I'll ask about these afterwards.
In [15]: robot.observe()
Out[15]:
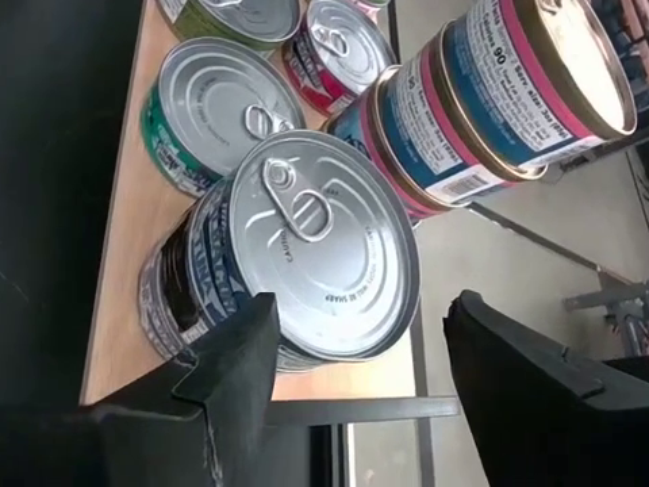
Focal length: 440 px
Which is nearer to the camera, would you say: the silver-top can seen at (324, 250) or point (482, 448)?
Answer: point (482, 448)
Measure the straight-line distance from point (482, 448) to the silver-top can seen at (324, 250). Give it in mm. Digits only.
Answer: 84
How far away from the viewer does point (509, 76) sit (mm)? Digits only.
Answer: 166
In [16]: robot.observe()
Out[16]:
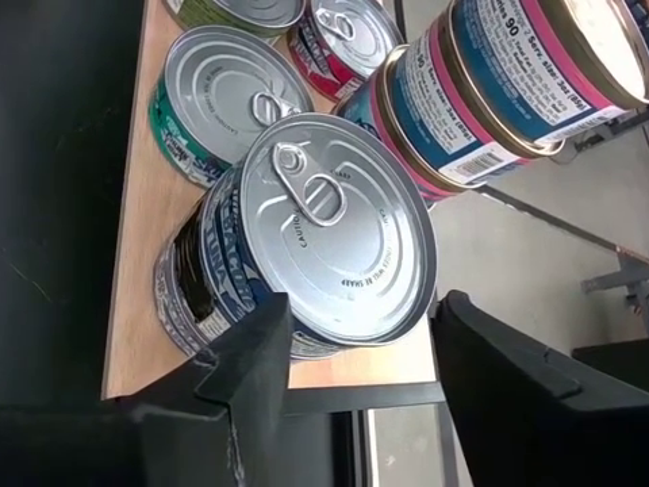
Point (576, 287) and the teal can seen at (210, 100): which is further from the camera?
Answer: point (576, 287)
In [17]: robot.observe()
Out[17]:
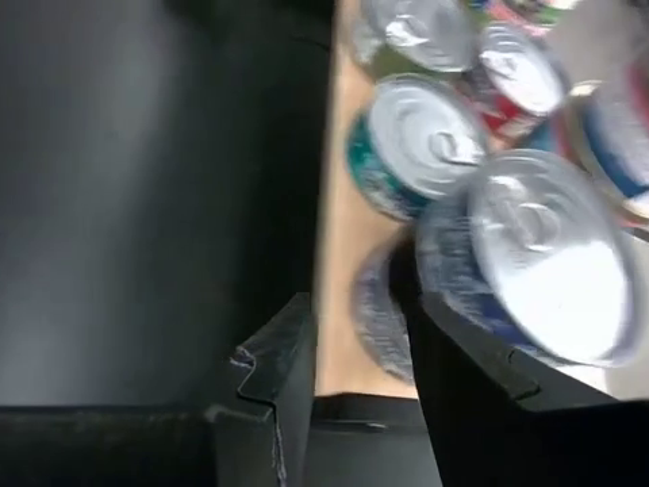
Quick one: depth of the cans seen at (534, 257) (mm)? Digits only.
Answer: 158
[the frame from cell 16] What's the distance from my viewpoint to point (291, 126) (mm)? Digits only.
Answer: 153
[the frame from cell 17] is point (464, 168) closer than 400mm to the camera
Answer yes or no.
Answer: yes
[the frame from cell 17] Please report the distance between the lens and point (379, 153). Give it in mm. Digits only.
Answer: 230
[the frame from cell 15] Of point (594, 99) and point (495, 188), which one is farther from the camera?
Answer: point (495, 188)
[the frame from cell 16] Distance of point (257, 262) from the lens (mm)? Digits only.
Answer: 127
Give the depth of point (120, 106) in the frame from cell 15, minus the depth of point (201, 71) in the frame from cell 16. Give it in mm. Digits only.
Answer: 165
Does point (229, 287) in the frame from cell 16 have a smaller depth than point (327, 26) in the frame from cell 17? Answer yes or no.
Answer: yes
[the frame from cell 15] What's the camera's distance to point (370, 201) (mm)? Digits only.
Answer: 177
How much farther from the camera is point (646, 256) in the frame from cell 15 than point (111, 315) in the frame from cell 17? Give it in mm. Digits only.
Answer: 3670
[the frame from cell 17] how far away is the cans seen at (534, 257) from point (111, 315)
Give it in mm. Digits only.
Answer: 280
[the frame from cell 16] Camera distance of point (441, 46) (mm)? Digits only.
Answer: 185
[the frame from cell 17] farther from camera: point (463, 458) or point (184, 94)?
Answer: point (184, 94)
